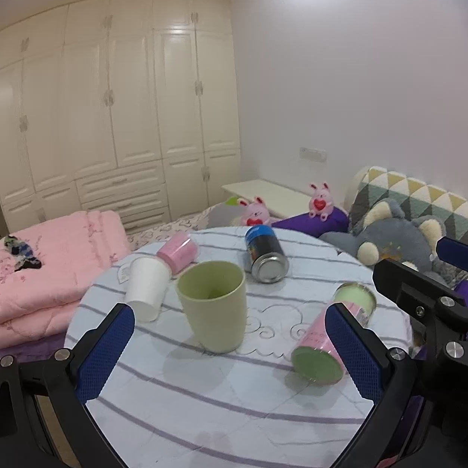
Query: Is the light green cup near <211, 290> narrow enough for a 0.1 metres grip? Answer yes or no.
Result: Yes
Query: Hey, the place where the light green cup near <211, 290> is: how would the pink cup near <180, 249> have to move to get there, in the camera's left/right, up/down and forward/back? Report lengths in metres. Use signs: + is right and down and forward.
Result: 0.067, 0.047, -0.125
